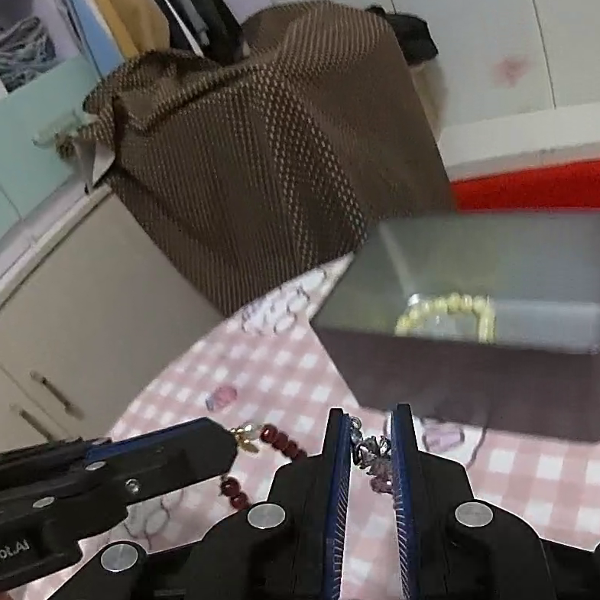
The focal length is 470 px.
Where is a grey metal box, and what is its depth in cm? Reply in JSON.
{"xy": [546, 268], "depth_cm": 25.9}
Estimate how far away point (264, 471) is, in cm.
26.6
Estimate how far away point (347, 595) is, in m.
0.19
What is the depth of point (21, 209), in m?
0.75
